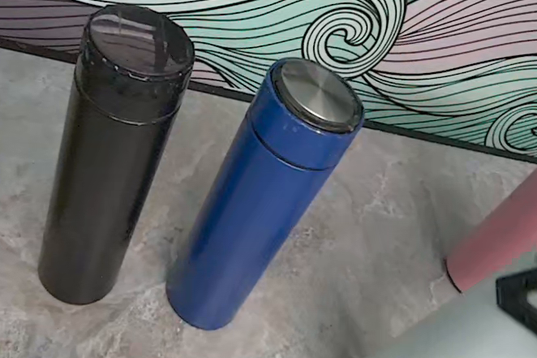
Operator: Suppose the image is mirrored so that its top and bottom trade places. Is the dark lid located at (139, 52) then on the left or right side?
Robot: left
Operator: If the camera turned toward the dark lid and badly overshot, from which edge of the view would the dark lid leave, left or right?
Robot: right
